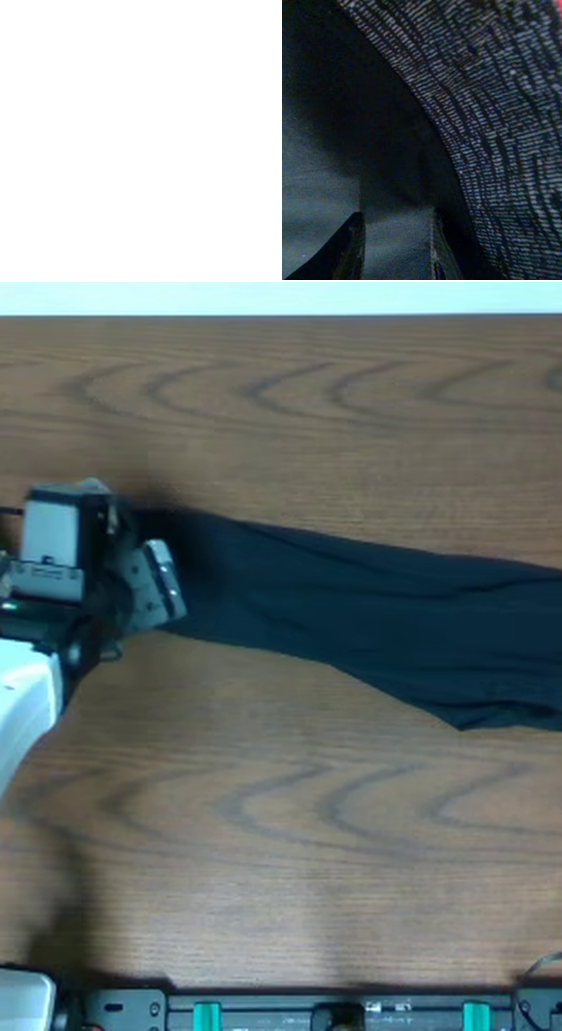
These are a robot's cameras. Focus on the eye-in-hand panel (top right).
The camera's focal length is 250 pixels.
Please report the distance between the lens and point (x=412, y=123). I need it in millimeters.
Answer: The depth is 94 millimeters.
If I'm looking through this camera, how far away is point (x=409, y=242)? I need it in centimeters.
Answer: It's 10.5 centimeters away.
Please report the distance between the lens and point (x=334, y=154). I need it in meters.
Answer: Maybe 0.104 meters.
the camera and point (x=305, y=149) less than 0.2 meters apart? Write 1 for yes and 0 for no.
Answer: 1
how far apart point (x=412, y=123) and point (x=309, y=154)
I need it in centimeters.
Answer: Approximately 4.9 centimeters.
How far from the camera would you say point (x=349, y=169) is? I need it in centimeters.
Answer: 10.5 centimeters, roughly.
